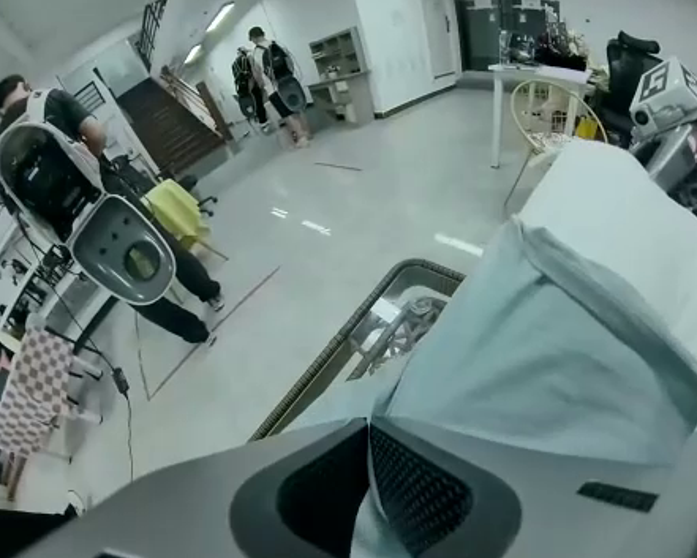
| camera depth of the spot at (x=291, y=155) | 304 cm. |
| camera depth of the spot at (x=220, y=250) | 198 cm. |
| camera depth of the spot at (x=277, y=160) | 311 cm. |
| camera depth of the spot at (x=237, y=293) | 153 cm. |
